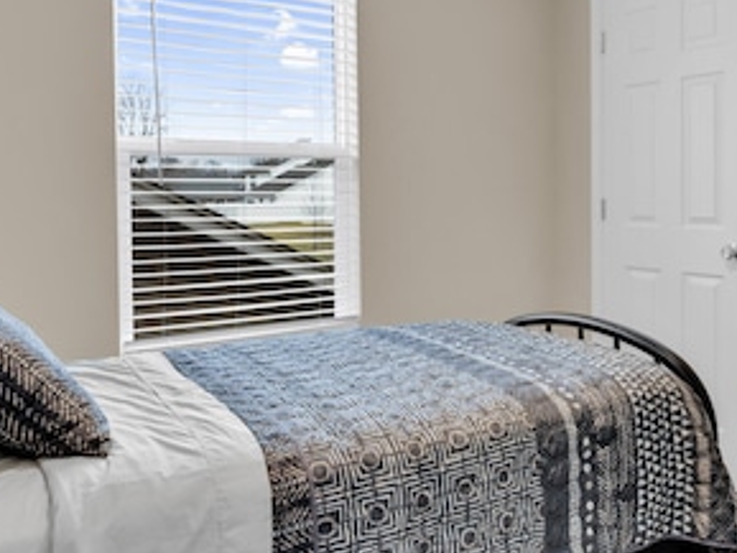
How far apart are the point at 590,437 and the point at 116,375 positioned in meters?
1.17

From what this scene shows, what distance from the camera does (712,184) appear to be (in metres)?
3.08

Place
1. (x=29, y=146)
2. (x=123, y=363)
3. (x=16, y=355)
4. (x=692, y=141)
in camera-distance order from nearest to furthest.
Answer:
(x=16, y=355)
(x=123, y=363)
(x=29, y=146)
(x=692, y=141)

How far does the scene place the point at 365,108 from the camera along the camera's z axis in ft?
10.9

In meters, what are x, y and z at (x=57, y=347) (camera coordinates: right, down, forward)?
(-1.03, 0.23, 2.80)

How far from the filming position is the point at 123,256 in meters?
2.90

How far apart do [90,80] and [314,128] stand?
886 mm

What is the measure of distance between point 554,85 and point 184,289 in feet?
6.83

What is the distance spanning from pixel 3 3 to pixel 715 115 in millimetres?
2660

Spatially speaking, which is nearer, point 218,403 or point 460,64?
point 218,403

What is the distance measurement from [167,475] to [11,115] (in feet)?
5.50

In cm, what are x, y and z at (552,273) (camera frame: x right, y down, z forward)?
(95, -2, 394)

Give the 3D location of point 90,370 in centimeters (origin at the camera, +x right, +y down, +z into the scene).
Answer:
(-69, 23, 209)

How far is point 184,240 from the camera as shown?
3030 mm

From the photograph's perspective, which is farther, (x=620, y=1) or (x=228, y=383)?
(x=620, y=1)

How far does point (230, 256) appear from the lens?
3126 mm

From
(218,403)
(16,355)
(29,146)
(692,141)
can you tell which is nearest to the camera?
(16,355)

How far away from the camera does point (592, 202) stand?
3670mm

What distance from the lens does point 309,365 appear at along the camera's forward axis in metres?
2.20

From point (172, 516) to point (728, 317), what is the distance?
8.08 ft

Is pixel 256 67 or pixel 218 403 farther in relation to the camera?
pixel 256 67

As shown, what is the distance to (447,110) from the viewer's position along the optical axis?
3.53 meters

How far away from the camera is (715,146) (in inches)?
120
